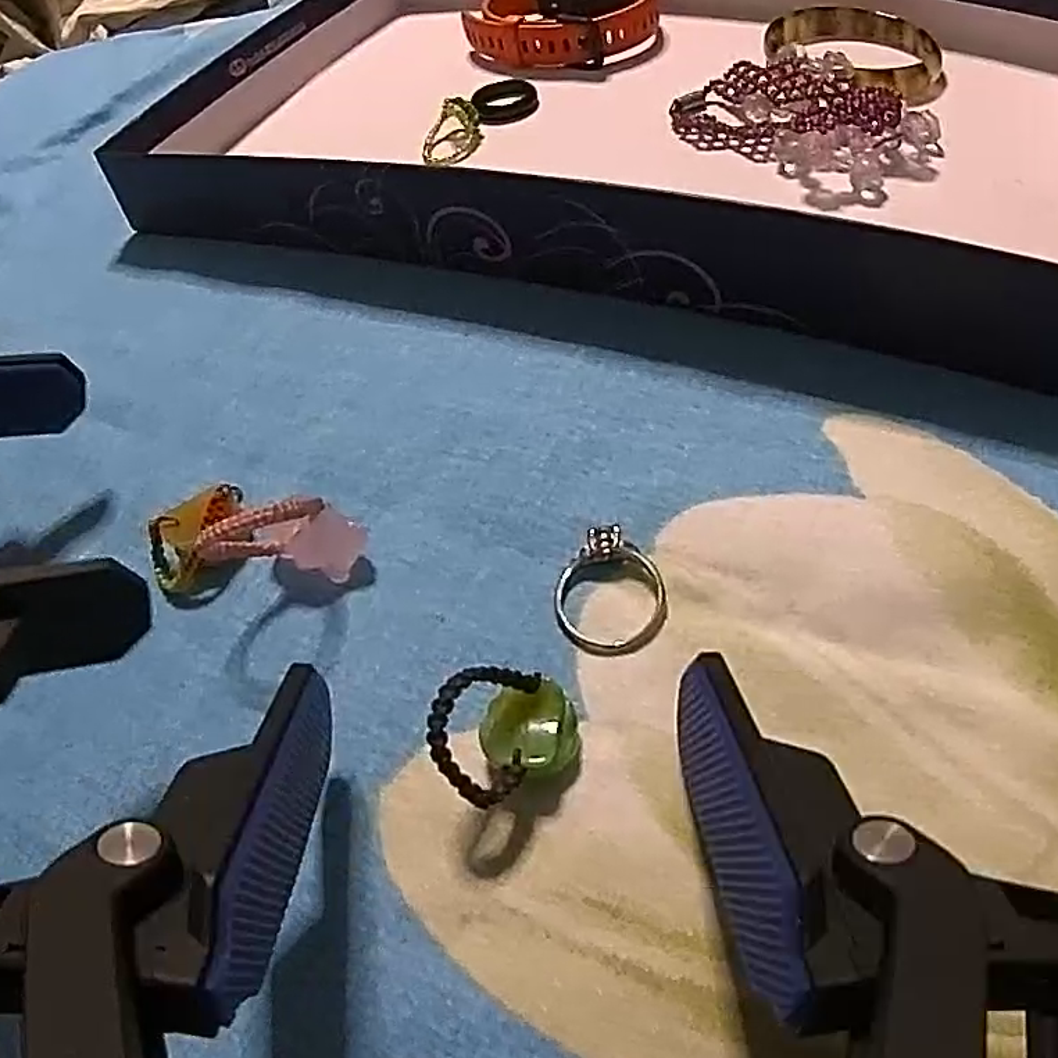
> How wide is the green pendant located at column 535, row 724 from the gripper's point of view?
roughly 0.6 in
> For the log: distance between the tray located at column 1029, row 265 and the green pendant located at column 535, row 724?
roughly 4.7 in
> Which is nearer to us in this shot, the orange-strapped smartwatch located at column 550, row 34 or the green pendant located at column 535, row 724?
the green pendant
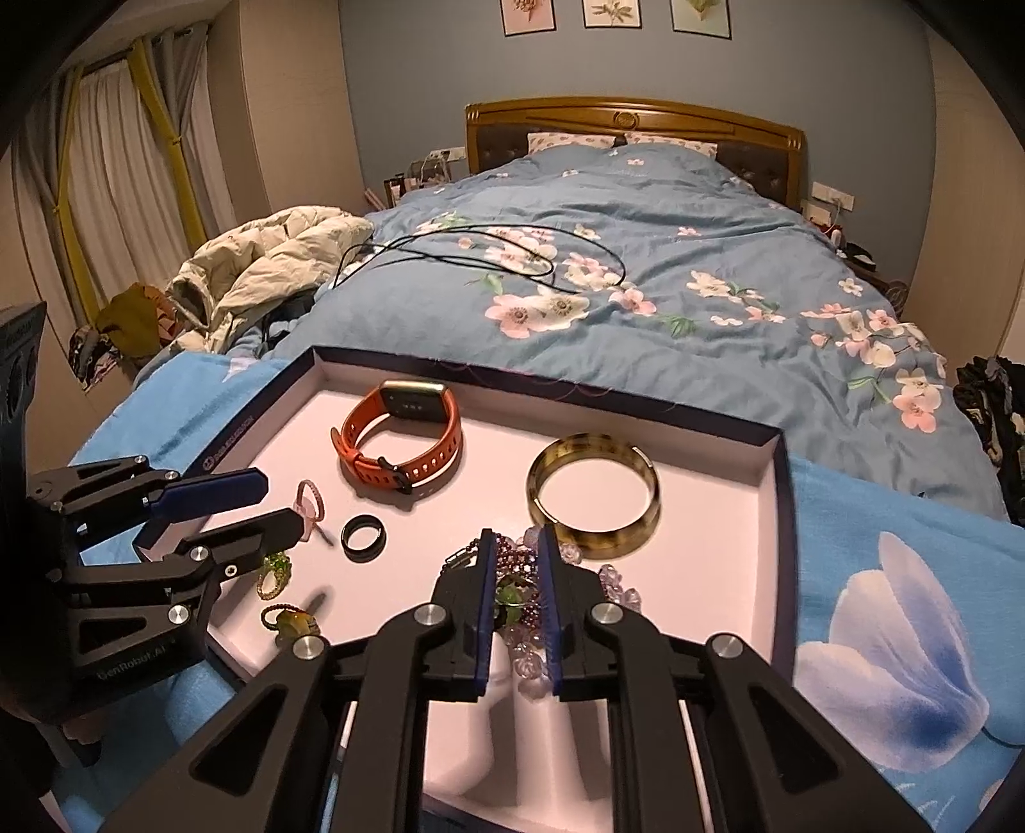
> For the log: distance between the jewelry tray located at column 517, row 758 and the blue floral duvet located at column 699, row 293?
roughly 26.7 in
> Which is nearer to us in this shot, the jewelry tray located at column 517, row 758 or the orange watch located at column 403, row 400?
the jewelry tray
